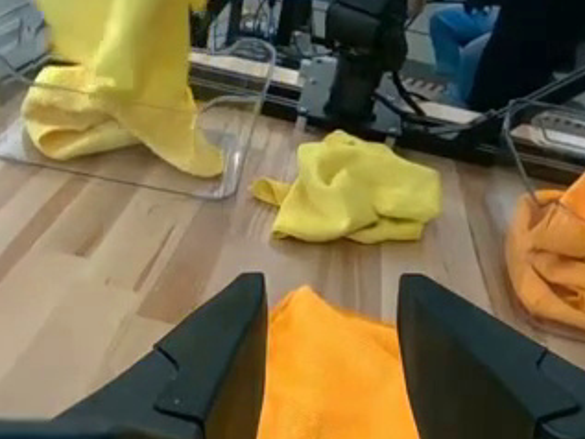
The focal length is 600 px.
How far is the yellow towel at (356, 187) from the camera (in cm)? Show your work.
True span ≈ 17.6 cm
Endpoints: (253, 184), (440, 190)
Apparent span = √((440 - 253)² + (190 - 184)²) = 187 px
Depth = focal length · true span / apparent span = 600 · 17.6 / 187 = 56.5 cm
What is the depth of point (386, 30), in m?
0.656
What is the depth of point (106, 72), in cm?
50.1
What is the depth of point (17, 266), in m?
0.425
